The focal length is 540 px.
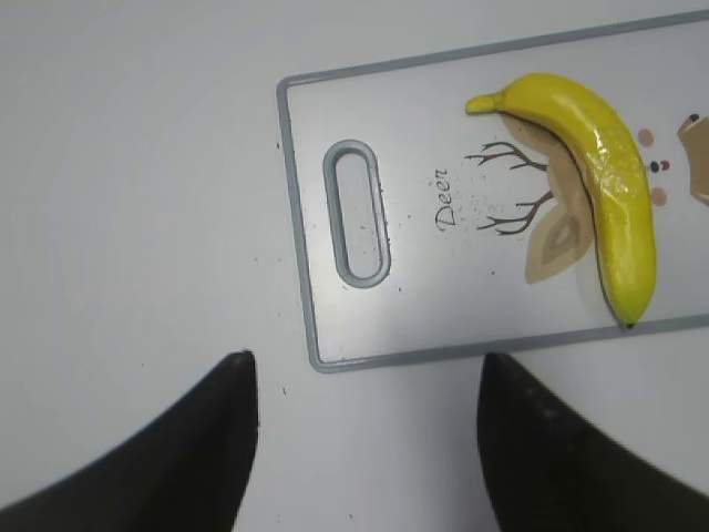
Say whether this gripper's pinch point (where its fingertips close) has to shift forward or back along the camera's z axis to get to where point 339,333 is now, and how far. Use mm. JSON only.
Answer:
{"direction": "forward", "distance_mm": 269}

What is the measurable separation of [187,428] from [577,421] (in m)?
0.062

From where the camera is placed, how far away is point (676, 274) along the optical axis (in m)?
0.374

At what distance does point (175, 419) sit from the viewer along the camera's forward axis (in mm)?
88

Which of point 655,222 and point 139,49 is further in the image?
point 139,49

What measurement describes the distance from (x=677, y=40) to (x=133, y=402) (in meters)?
0.470

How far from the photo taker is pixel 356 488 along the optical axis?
383 mm

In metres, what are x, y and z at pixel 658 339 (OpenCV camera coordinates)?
(0.206, 0.063, 0.375)

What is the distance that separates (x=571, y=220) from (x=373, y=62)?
18.3cm

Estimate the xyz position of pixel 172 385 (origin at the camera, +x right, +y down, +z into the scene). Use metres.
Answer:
(-0.136, 0.101, 0.400)

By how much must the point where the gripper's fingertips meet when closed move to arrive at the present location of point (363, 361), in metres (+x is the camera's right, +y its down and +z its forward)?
(0.002, 0.049, 0.265)

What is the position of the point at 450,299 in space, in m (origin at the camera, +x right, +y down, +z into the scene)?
(0.065, 0.037, 0.385)

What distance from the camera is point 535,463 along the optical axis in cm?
8.9

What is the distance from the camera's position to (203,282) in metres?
0.405

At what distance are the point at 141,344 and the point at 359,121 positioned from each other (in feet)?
0.756

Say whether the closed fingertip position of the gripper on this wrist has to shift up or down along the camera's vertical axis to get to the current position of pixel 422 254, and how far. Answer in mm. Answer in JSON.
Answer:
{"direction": "up", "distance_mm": 27}

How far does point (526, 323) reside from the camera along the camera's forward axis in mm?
379

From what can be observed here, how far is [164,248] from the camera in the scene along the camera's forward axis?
0.409m

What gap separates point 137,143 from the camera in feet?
1.373

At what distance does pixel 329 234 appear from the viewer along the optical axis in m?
0.397

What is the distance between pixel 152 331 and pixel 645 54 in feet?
1.338

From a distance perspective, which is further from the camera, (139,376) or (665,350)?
(139,376)

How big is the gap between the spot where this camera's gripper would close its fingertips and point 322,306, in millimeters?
274

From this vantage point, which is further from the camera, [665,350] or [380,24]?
[380,24]

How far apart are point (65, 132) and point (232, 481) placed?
0.402 metres
